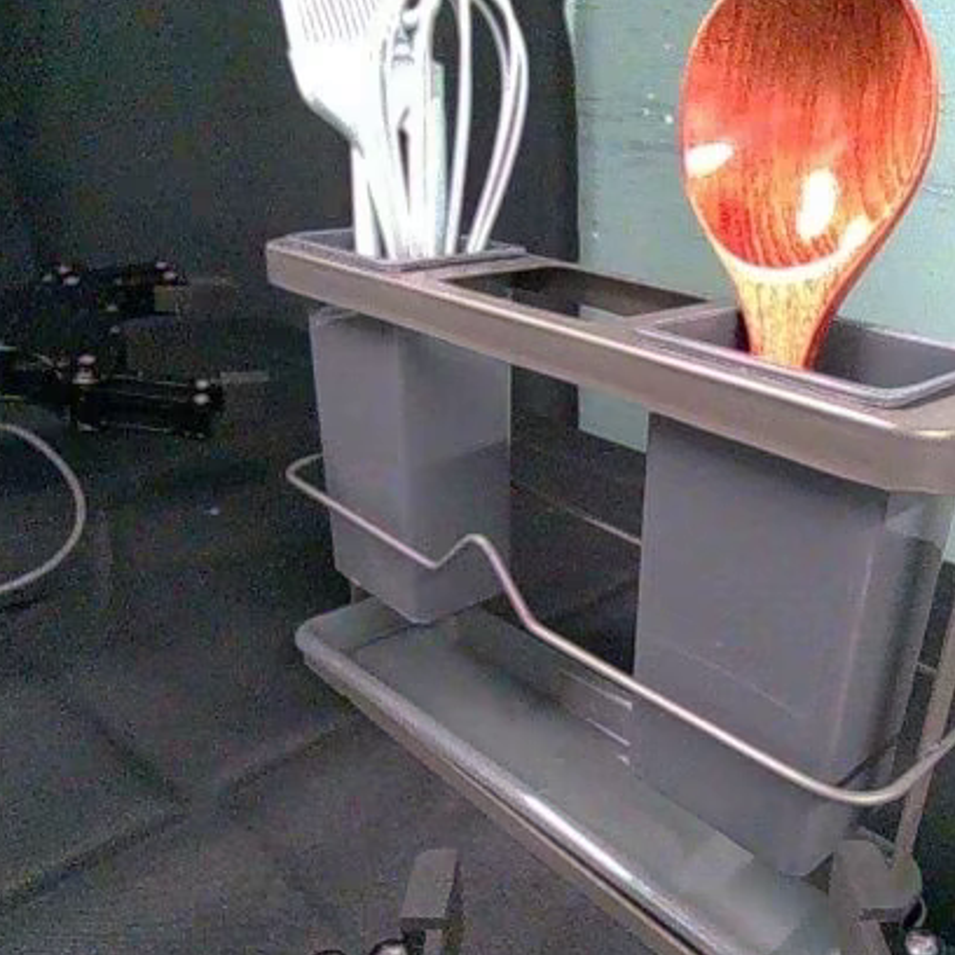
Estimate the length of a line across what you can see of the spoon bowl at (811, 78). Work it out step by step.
Real size ≈ 5.6 cm
Opposite edges: (684, 169), (925, 169)
Size in pixels = 925 - 684 = 241 px
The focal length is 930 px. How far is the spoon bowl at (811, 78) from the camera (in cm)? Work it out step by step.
Depth = focal length * real size / size in pixels = 930 * 5.6 / 241 = 21.6 cm
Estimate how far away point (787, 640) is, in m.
0.200
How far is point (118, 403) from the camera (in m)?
0.355
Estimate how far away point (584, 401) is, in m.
1.023
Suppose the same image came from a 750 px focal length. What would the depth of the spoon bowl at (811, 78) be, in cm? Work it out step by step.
Depth = focal length * real size / size in pixels = 750 * 5.6 / 241 = 17.4 cm
